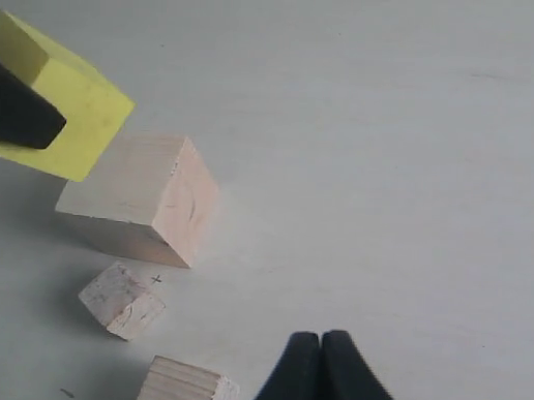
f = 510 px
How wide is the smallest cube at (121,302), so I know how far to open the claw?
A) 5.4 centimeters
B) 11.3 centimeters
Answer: A
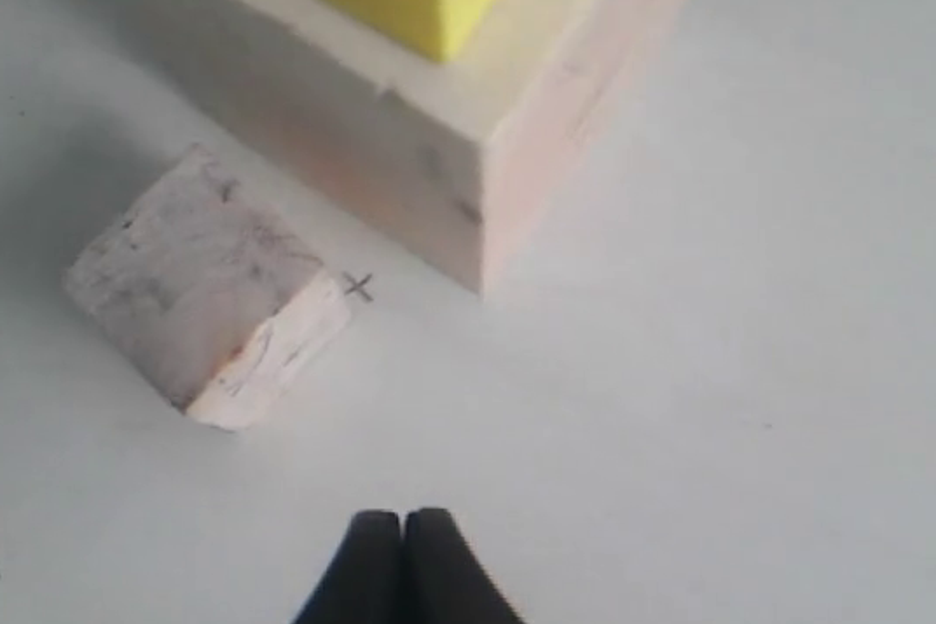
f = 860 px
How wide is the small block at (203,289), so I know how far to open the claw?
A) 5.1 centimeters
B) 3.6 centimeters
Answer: A
